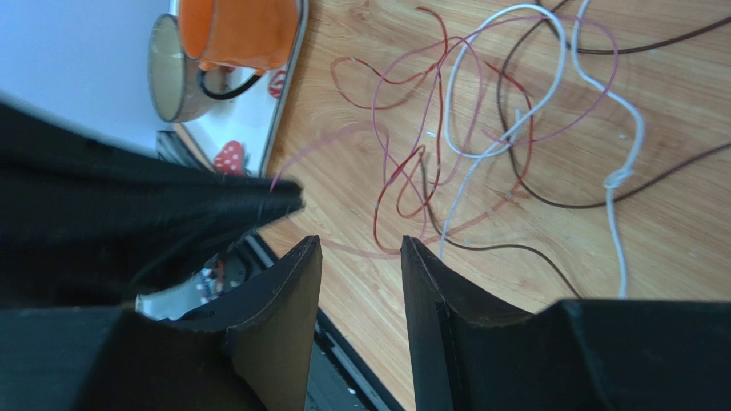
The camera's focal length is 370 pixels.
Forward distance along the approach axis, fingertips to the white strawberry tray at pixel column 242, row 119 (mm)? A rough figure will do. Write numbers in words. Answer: Two hundred ninety-two millimetres
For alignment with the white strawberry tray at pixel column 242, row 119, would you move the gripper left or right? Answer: Left
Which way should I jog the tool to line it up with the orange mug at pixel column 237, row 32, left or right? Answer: Left
